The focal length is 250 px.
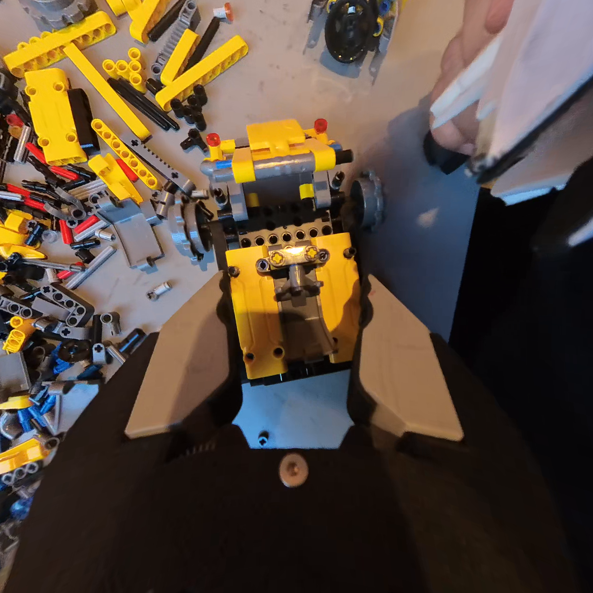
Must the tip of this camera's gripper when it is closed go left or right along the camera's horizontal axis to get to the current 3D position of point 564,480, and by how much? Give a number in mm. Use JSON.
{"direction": "right", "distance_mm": 163}

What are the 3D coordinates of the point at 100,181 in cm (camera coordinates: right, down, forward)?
(-12.9, -7.6, 16.4)

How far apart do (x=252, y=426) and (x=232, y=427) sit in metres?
0.133

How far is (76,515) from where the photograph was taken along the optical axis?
47 millimetres

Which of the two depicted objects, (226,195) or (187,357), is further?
(226,195)

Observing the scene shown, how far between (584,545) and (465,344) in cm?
13.4

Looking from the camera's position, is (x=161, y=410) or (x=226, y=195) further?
(x=226, y=195)

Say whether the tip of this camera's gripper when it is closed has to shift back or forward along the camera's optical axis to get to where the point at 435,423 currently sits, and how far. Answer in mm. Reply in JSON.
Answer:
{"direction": "back", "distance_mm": 91}

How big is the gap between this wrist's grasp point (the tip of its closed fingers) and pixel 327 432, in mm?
120

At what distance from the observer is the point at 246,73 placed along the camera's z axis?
17.4cm

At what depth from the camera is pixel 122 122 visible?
16.9 cm

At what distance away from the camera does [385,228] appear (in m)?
0.183

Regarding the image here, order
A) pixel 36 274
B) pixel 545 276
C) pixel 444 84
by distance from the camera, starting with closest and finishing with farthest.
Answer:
1. pixel 444 84
2. pixel 36 274
3. pixel 545 276

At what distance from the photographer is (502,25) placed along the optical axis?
0.269 ft

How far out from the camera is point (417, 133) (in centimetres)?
18.3

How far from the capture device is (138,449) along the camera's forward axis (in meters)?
0.057

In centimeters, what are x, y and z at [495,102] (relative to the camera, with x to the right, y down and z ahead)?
(4.3, -4.2, 5.4)

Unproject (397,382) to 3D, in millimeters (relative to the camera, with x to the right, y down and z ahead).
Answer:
(29, 25, 72)

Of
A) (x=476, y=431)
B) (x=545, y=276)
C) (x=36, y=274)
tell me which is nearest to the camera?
(x=476, y=431)

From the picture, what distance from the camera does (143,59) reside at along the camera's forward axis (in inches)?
6.52

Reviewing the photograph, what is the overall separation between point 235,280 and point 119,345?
3.83 inches

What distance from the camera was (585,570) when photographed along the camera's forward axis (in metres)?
0.160

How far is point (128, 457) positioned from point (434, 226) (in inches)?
8.29

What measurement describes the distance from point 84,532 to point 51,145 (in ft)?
0.704

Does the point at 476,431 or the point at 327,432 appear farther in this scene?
the point at 327,432

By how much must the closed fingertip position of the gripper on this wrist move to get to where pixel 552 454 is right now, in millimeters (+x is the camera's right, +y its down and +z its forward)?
(159, 113, 2)

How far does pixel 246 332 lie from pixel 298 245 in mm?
57
